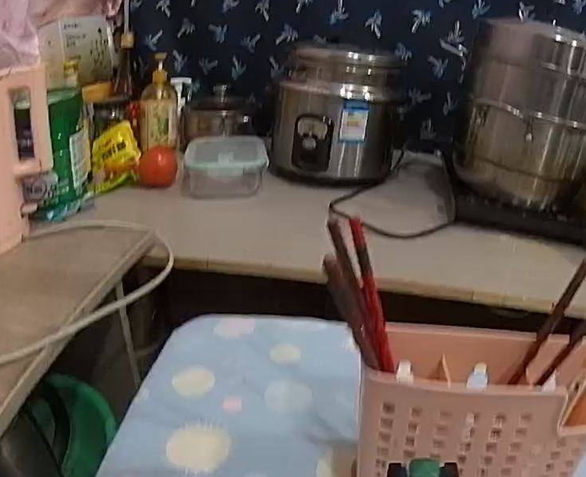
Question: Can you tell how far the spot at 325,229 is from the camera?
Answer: Close to 76.4 cm.

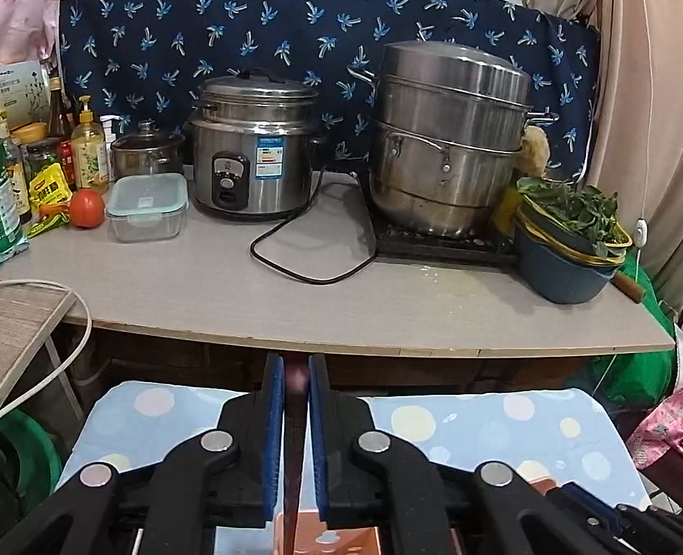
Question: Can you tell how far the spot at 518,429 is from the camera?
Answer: Close to 43.6 cm.

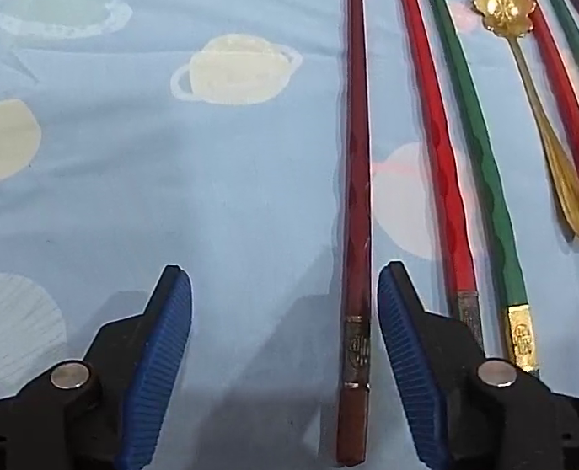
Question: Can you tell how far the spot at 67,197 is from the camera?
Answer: Close to 15.0 cm.

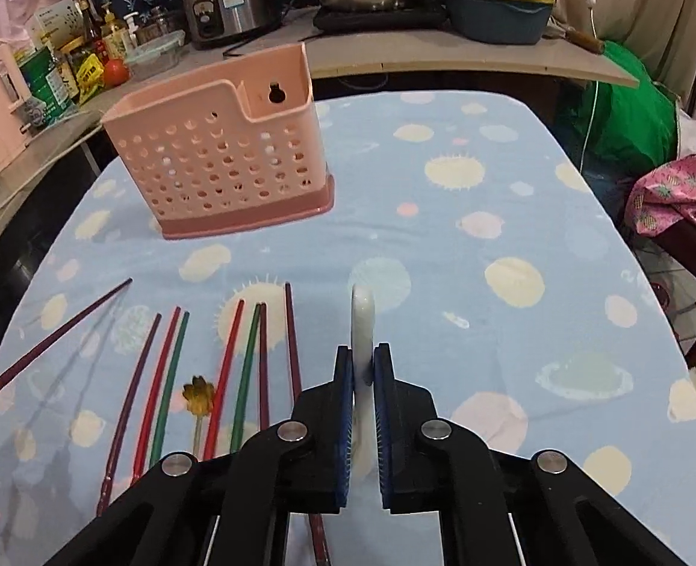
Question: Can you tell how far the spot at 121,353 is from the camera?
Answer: Close to 27.6 cm.

